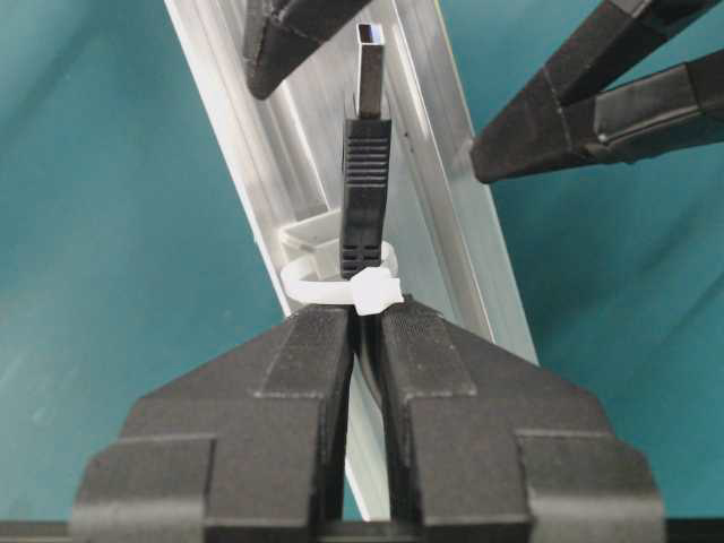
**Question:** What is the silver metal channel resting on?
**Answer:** It is resting on a teal surface.

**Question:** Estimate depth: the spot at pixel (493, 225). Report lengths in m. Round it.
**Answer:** 0.20 m.

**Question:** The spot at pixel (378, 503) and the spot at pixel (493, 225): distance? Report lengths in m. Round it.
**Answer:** 0.09 m.

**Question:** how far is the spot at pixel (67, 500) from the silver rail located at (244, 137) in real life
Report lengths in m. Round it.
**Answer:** 0.12 m.

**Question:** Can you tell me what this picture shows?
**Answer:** A black gripper holds a cable with a USB plug, bundled with a white tie, over a silver metal channel on a teal surface, with another pair of black gripper fingers reaching in from above.

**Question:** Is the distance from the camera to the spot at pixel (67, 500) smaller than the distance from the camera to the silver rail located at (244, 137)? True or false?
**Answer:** False.

